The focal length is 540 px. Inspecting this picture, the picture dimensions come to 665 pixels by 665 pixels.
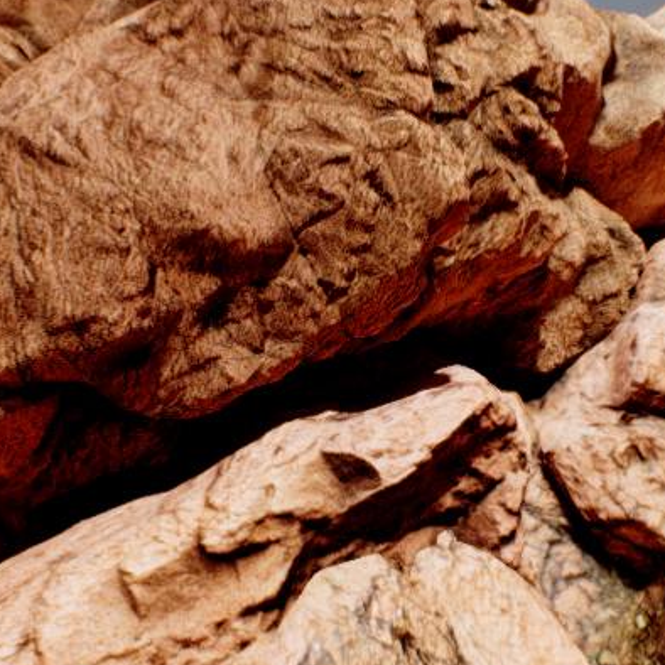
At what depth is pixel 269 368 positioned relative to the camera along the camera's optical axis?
11.3 m

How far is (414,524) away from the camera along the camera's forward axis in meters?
12.9

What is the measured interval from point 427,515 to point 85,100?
37.2 feet

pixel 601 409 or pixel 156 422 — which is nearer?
pixel 156 422

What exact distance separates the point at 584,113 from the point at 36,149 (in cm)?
1333

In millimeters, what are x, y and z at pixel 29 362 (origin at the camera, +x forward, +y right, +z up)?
(10396, -5351, -538)

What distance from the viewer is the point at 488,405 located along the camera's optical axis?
42.3 ft

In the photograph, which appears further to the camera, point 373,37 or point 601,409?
point 601,409

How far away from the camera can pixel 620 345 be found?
15037mm

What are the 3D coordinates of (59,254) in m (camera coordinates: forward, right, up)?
(9.82, -4.56, 1.33)

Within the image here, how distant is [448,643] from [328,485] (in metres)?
4.60

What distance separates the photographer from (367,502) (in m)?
11.2

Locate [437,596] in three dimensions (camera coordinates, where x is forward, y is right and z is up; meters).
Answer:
(12.24, 2.50, -6.13)

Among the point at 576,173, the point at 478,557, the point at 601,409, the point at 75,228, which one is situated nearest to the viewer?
the point at 75,228

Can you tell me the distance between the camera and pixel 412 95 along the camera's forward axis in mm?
10348

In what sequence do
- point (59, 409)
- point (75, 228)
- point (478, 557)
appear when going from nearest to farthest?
1. point (75, 228)
2. point (59, 409)
3. point (478, 557)

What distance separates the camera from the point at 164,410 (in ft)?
37.2

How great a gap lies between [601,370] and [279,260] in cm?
1067

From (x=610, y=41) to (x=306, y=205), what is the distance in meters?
11.1

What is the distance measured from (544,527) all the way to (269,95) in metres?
13.0

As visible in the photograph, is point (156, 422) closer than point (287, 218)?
No

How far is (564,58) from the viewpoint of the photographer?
13.4m

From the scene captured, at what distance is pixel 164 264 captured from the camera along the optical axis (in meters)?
10.1
